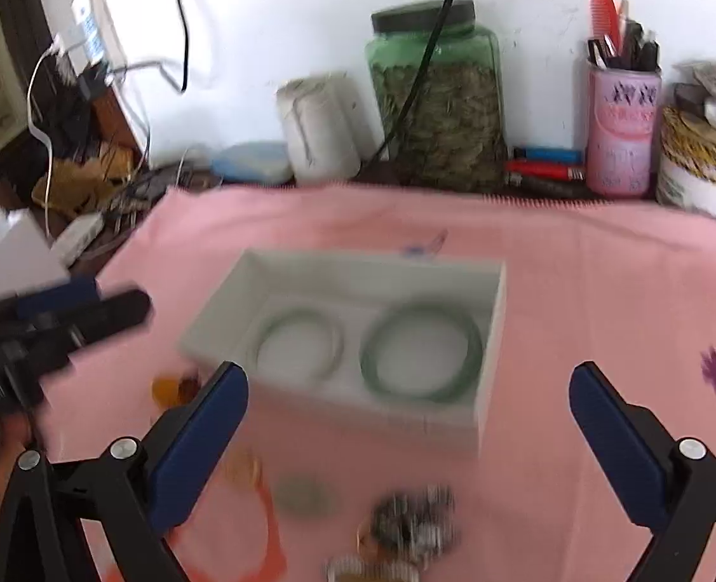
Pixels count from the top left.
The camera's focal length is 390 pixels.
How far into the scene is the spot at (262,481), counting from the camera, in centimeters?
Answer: 20.2 centimeters.
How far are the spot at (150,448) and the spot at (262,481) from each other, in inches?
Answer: 5.8 inches.
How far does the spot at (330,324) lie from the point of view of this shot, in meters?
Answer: 0.270 meters.
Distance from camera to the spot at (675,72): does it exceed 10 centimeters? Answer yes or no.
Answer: Yes.
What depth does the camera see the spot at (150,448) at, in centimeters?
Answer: 7.4 centimeters.
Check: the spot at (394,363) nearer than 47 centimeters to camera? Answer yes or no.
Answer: Yes.
